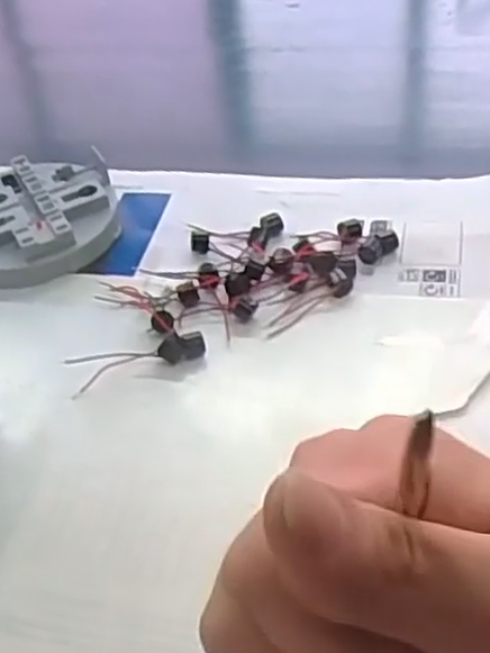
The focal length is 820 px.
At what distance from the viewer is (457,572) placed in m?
0.156

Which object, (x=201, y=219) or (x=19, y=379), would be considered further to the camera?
(x=201, y=219)

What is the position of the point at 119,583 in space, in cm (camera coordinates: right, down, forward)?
(-4.8, 9.9, 31.2)

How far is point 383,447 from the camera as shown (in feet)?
0.584

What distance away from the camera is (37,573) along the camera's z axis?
1.041 ft

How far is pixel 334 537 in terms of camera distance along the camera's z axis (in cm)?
14.8

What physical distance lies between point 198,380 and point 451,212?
178 millimetres

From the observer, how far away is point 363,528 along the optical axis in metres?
0.152

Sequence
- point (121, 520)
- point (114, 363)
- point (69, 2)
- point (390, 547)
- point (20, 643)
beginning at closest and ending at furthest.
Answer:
point (390, 547), point (20, 643), point (121, 520), point (114, 363), point (69, 2)

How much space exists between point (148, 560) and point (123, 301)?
152mm

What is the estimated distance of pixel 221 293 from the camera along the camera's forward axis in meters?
0.420

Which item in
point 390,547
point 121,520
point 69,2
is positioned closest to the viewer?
point 390,547

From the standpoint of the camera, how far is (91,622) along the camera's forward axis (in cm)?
30.3

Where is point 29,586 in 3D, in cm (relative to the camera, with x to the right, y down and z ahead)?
(-8.3, 10.1, 31.4)

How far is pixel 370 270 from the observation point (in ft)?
1.421

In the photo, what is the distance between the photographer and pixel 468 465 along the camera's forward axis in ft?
0.583

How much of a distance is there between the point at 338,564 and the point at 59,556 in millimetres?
203

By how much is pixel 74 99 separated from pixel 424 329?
0.773 meters

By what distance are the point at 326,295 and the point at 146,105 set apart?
69.4 centimetres

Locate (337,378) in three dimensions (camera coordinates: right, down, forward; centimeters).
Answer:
(4.4, 2.4, 38.5)

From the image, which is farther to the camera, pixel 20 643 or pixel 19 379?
pixel 19 379

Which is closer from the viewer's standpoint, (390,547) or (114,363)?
(390,547)

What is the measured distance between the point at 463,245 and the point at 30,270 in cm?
23.4
